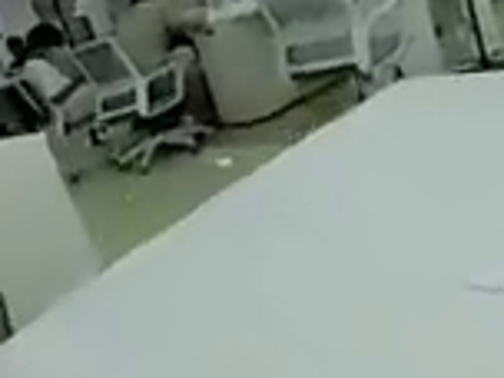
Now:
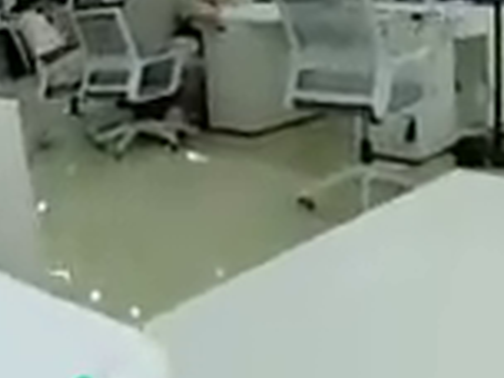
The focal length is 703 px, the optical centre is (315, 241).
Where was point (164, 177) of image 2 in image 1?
[194, 178]
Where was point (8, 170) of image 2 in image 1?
[53, 198]
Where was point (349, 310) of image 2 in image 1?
[314, 183]
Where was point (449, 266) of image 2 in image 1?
[387, 141]
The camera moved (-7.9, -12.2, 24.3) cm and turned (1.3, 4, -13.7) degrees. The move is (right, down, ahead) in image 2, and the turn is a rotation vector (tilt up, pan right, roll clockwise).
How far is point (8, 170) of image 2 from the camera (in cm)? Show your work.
In image 1: (53, 198)
Lens distortion: too large to triangulate
Depth by eye ≈ 191.8 cm
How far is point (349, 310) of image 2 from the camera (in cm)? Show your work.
In image 1: (314, 183)
Lens distortion: small
Without the rotation = (314, 183) rotated by (-1.3, -4, 13.7) degrees = (277, 194)
Parallax in y = 194 - 310 = -116 px
Pixels from centre = 194 - 241 = -47 px
Depth = (focal length × move down - pixels from centre × move ahead) / parallax = (703 × (-12.2) - (-47) × 24.3) / (-116) = (-8576.6 - (-1142.1)) / (-116) = -7434.5 / (-116) = 64.1 cm
